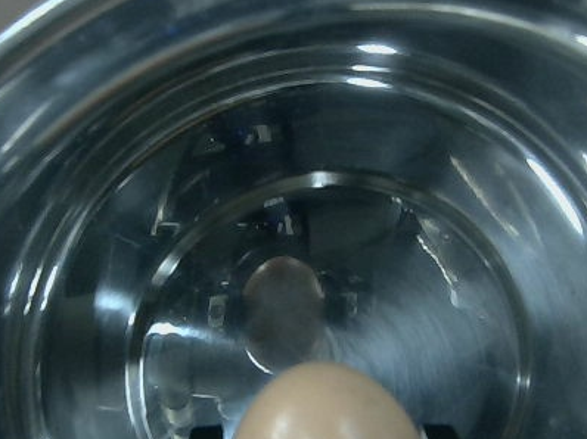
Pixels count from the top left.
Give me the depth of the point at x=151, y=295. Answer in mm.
Around 220 millimetres.

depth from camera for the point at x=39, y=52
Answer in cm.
Around 13.0 centimetres.

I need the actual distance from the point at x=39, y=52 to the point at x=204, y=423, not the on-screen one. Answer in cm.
Around 13.1 centimetres.

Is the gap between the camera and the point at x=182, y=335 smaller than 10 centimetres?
No.

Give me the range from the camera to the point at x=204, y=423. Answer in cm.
Around 21.5 centimetres.

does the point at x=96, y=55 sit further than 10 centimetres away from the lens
Yes.

